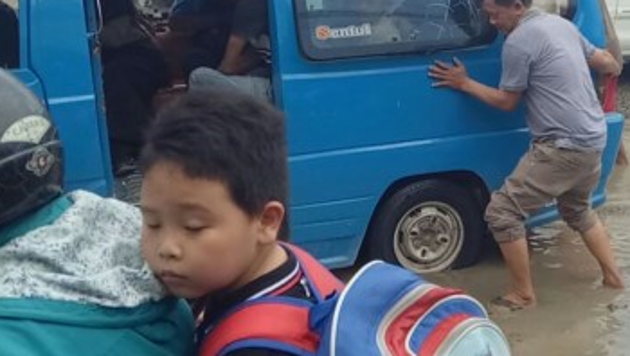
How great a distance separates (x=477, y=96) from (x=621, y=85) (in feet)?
15.8

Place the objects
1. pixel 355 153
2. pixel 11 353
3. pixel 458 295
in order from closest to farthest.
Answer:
pixel 11 353 < pixel 458 295 < pixel 355 153

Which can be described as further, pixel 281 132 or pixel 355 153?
pixel 355 153

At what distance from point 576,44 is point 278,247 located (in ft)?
11.4

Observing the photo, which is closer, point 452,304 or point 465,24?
point 452,304

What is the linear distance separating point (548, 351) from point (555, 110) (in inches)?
42.7

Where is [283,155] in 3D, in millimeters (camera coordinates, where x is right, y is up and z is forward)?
(-46, 33, 1508)

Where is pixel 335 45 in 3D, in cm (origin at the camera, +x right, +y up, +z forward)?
(9, 60, 458)

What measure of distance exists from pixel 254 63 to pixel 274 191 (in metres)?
3.48

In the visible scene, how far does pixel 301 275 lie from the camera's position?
1490 millimetres

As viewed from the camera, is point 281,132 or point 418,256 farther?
point 418,256

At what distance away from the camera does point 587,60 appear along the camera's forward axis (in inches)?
193

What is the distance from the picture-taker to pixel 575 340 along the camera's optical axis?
15.1 feet

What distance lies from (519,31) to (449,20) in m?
0.36

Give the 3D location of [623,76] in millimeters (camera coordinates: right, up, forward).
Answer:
(2883, 946, 9329)

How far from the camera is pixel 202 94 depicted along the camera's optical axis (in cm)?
148

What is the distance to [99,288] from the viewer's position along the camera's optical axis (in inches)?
52.1

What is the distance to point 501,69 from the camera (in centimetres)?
482

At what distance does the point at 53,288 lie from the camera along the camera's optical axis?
4.28ft

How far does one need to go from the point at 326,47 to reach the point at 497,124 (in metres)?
0.96

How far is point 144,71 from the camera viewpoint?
5228 millimetres

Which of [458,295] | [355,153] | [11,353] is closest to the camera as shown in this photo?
[11,353]

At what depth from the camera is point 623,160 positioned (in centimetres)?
691
